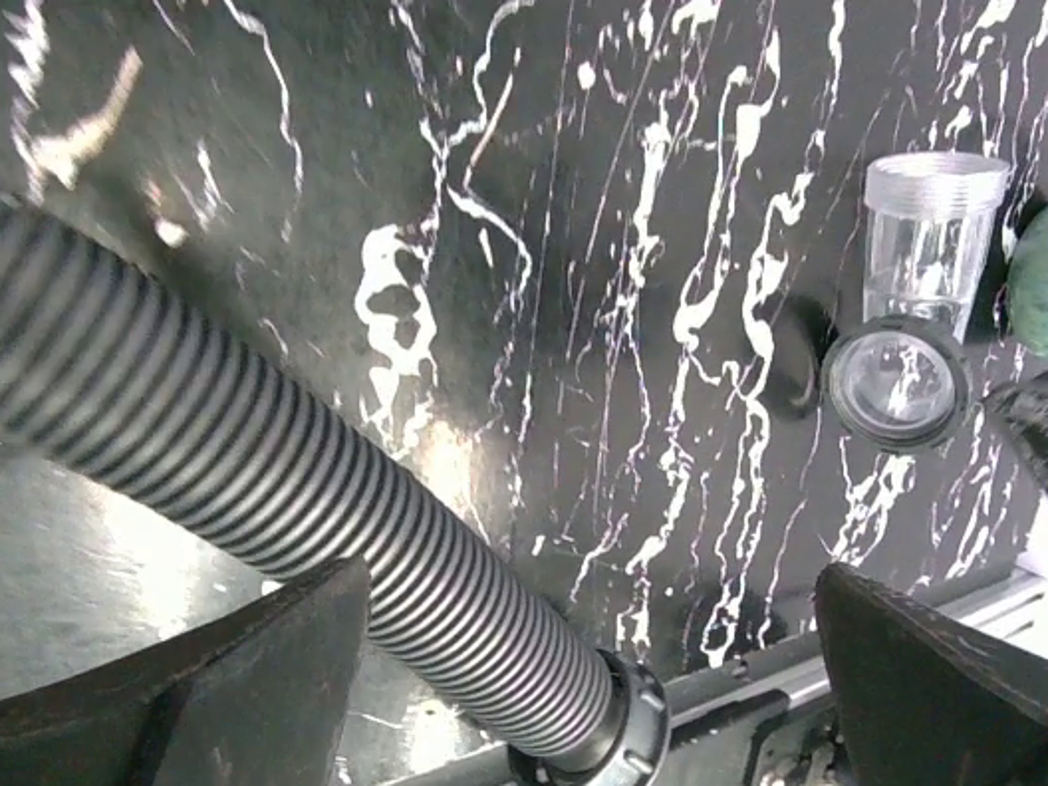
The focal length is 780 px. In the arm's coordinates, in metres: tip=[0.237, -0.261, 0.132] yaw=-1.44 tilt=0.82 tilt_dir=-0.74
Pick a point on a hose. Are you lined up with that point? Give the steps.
Hose: pixel (261, 469)
Spot straight below the gripper: (378, 443)
Error right in the picture ≈ -0.034 m
Error up in the picture ≈ 0.002 m
Picture right, in the arm's axes = (cos(yaw), sin(yaw)) = (cos(-1.44), sin(-1.44)) = (0.130, -0.991)
Picture up, in the arm's axes = (-sin(yaw), cos(yaw)) = (0.991, 0.130)
Move = error right * picture right + error up * picture up = -0.034 * (0.130, -0.991) + 0.002 * (0.991, 0.130) = (-0.002, 0.034) m
Goal = tip + move = (0.237, -0.261) + (-0.002, 0.034) = (0.235, -0.227) m
Distance to move = sqrt((-0.002)^2 + 0.034^2) = 0.034 m
Lined up (within 0.02 m)? 0.034 >= 0.02, so no
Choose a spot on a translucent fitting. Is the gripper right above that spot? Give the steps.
Translucent fitting: pixel (929, 241)
Spot straight below the gripper: (378, 443)
Error right in the picture ≈ 0.247 m
Error up in the picture ≈ 0.046 m
Picture right, in the arm's axes = (cos(yaw), sin(yaw)) = (cos(-1.44), sin(-1.44)) = (0.130, -0.991)
Picture up, in the arm's axes = (-sin(yaw), cos(yaw)) = (0.991, 0.130)
Move = error right * picture right + error up * picture up = 0.247 * (0.130, -0.991) + 0.046 * (0.991, 0.130) = (0.078, -0.239) m
Goal = tip + move = (0.237, -0.261) + (0.078, -0.239) = (0.315, -0.500) m
Distance to move = sqrt(0.078^2 + (-0.239)^2) = 0.251 m
Lined up (within 0.02 m)? 0.251 >= 0.02, so no
